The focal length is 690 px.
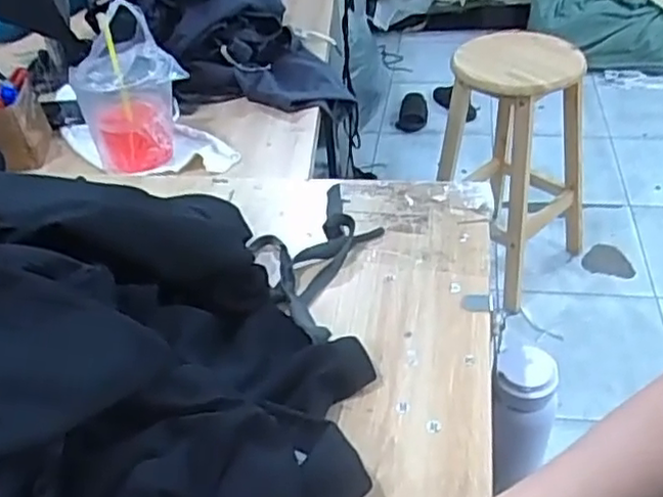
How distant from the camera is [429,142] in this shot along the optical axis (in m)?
2.26

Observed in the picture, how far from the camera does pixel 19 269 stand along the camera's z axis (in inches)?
18.96

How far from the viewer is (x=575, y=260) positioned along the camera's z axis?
1791 mm

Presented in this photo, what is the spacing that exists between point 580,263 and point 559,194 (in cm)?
21.2

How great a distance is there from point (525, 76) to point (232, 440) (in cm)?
111.8

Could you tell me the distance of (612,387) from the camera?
1459 millimetres

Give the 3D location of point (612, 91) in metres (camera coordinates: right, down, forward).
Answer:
(0.968, -0.541, 2.343)

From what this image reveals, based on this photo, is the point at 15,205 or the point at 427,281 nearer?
the point at 15,205

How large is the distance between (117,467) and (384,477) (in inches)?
7.81

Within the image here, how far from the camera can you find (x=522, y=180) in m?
1.61

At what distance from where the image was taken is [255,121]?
3.502 feet

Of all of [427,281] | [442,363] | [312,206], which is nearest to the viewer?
[442,363]

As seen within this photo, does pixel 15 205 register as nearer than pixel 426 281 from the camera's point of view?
Yes

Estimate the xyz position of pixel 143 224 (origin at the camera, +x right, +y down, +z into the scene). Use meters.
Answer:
(-0.154, -0.020, 0.580)

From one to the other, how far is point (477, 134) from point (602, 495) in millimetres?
1865

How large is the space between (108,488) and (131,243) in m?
0.20

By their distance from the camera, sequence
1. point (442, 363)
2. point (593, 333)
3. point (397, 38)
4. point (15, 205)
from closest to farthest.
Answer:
point (15, 205) < point (442, 363) < point (593, 333) < point (397, 38)

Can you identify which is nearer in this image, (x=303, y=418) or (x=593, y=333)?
(x=303, y=418)

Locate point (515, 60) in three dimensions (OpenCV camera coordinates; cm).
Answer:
(38.8, -39.7, 144.5)

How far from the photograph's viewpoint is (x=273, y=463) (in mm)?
500

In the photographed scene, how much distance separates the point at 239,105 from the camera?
109.4cm

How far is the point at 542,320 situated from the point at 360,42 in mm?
1214

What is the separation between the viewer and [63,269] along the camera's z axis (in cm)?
49.9
